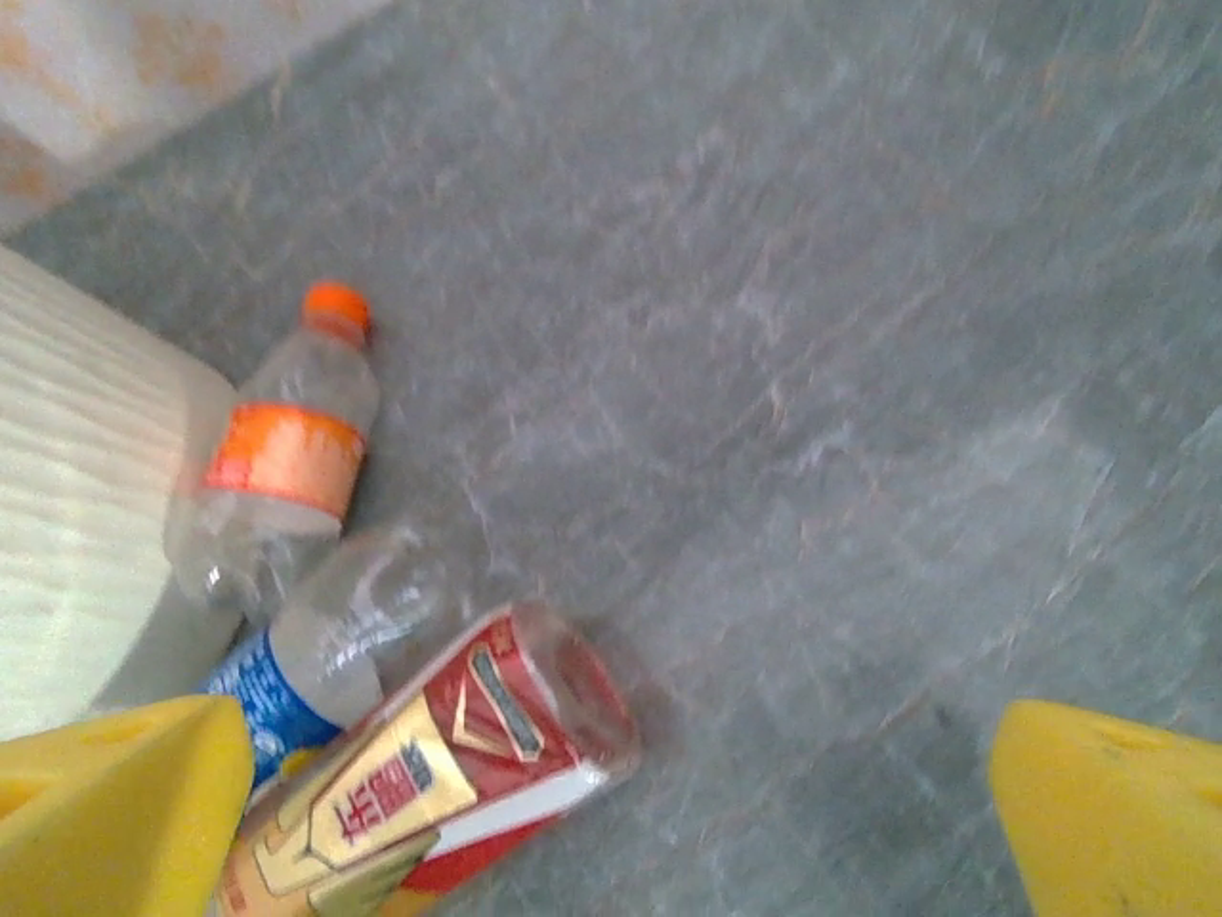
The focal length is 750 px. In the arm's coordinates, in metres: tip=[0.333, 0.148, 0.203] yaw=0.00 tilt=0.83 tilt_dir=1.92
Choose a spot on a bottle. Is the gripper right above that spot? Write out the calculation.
Bottle: pixel (260, 520)
Going straight down, the gripper lands at: (808, 707)
Gap right in the picture ≈ -0.204 m
Gap up in the picture ≈ 0.072 m
Picture right, in the arm's axes = (cos(yaw), sin(yaw)) = (cos(0.00), sin(0.00)) = (1.000, 0.000)
Picture up, in the arm's axes = (-sin(yaw), cos(yaw)) = (0.000, 1.000)
Move = gap right · picture right + gap up · picture up = -0.204 · (1.000, 0.000) + 0.072 · (0.000, 1.000) = (-0.204, 0.072) m
Goal = tip + move = (0.333, 0.148) + (-0.204, 0.072) = (0.129, 0.220) m
Length of the move = √((-0.204)² + 0.072²) = 0.216 m
Lined up (within 0.02 m)? 0.216 ≥ 0.02, so no
